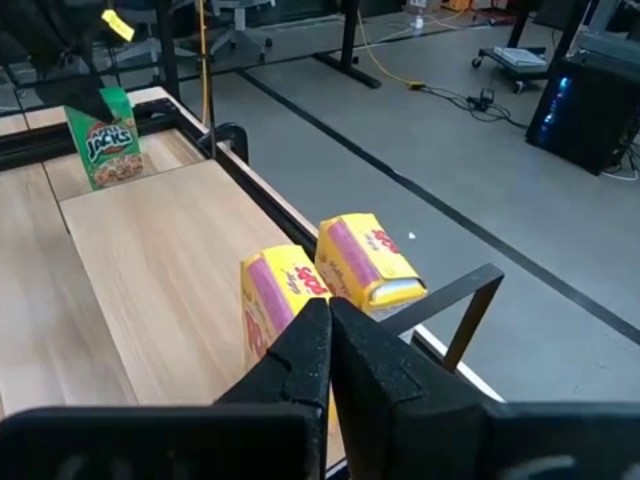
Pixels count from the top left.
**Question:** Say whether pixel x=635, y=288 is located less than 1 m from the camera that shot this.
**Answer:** No.

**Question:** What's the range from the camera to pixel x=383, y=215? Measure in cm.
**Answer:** Approx. 211.3 cm.

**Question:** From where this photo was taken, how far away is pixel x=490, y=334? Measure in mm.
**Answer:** Approx. 1600 mm.

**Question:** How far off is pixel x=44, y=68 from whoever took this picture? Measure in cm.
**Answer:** Approx. 43.1 cm.

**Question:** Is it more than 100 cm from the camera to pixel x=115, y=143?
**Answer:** No.

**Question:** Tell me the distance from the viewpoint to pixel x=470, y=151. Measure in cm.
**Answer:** Approx. 269.8 cm.

